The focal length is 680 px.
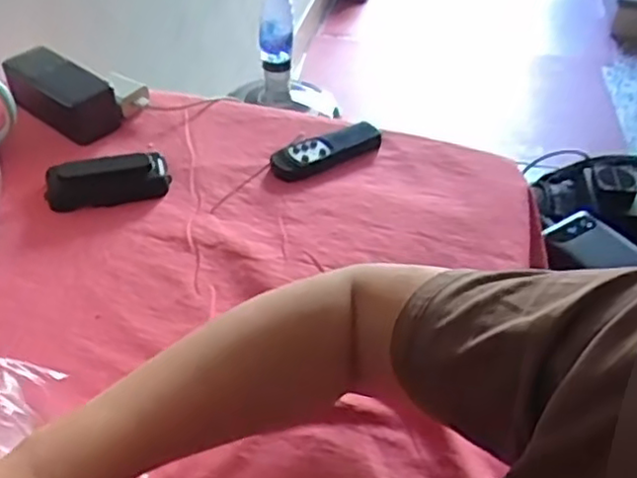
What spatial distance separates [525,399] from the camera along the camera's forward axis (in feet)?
1.036

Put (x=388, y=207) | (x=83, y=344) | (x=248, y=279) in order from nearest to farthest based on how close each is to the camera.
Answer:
(x=83, y=344) → (x=248, y=279) → (x=388, y=207)

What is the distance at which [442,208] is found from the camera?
615 mm

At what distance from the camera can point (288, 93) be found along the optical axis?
151.6 cm

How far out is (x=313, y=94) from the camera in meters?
1.558

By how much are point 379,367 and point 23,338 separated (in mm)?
266

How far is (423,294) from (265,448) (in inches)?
6.11

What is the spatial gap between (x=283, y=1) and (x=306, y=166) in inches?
28.34

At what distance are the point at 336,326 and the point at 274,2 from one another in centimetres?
102.1

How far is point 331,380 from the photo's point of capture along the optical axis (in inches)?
15.86

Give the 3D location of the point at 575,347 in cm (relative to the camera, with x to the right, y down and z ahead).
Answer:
(11.0, 4.6, 29.9)

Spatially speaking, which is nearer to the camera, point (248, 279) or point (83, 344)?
point (83, 344)

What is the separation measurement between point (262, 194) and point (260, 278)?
0.111 metres

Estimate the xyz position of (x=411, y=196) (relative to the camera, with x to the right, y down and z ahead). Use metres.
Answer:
(0.084, -0.039, 0.627)

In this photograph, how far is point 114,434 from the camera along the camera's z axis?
0.334 m

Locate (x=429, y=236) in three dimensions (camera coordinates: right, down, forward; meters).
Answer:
(0.094, -0.002, 0.588)

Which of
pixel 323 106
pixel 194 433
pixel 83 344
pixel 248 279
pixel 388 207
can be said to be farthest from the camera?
pixel 323 106

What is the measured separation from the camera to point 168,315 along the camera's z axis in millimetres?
516

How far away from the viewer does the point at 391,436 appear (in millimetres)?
455

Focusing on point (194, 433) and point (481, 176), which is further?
point (481, 176)

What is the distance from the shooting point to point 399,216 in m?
0.602

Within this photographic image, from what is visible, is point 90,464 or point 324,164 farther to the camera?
point 324,164

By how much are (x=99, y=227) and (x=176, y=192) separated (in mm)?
82
